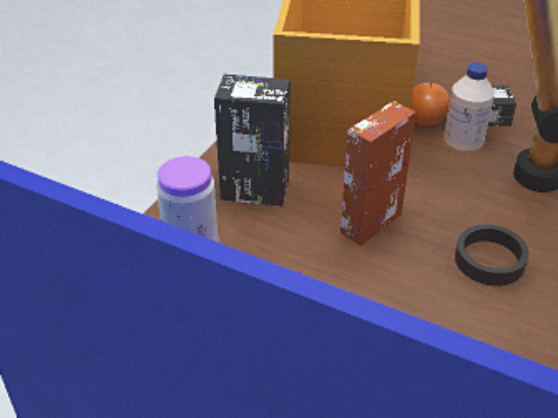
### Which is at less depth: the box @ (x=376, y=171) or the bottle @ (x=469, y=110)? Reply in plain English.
That's the box.

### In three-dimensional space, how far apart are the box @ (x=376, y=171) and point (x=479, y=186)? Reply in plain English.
About 0.245 m apart.

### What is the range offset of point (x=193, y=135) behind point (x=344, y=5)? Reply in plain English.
The gap is 1.489 m.

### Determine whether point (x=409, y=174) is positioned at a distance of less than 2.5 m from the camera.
Yes

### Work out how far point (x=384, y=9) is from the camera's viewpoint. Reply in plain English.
Close to 1.326 m.

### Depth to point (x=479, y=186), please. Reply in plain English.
It's 1.161 m away.

